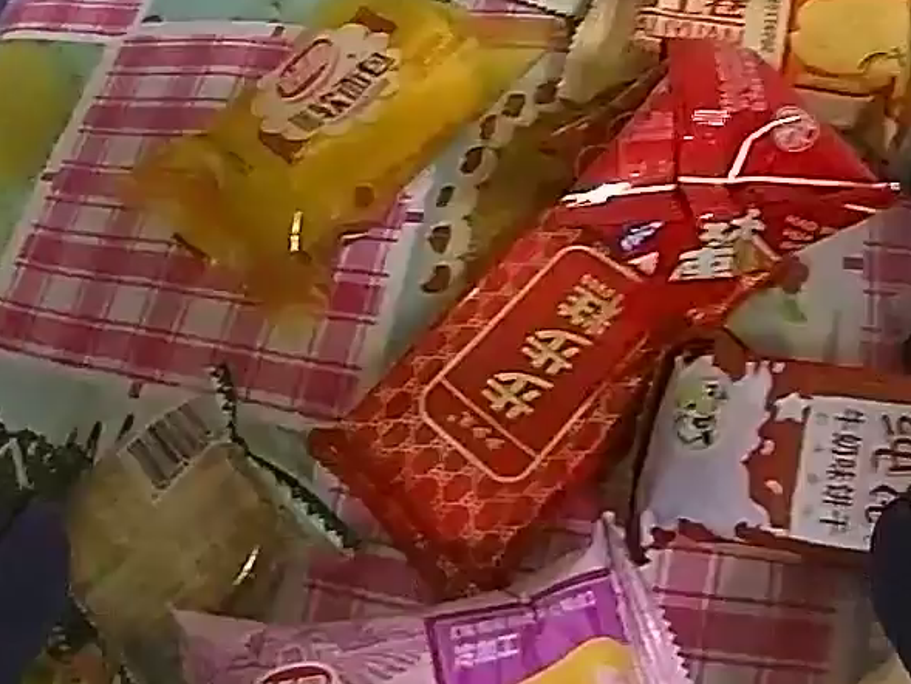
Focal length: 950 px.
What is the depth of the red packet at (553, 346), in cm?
20.9
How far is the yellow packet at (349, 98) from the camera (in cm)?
24.4
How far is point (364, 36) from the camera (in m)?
0.243
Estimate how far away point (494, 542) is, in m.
0.198
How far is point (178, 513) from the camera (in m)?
0.202
